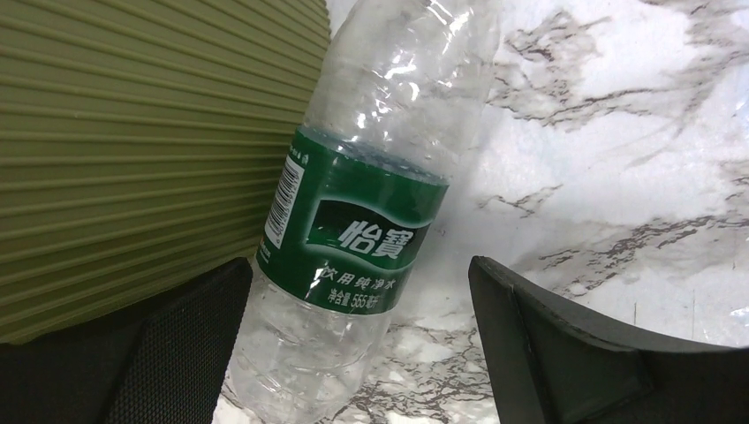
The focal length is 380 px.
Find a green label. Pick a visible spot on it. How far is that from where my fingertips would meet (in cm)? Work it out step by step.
Where the fingertips would meet: at (359, 264), depth: about 14.9 cm
Green label: at (354, 208), depth: about 12.8 cm
Forward = object depth - fingertip depth = 12.8 - 14.9 = -2.1 cm
Right of the fingertips: about 0.0 cm
Down from the fingertips: about -2.1 cm
Distance = sqrt(forward^2 + right^2 + down^2) = sqrt((-2.1)^2 + 0.0^2 + (-2.1)^2) = 3.0 cm
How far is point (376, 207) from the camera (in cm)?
12.8
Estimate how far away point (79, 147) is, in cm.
8.7
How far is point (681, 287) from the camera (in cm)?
14.2
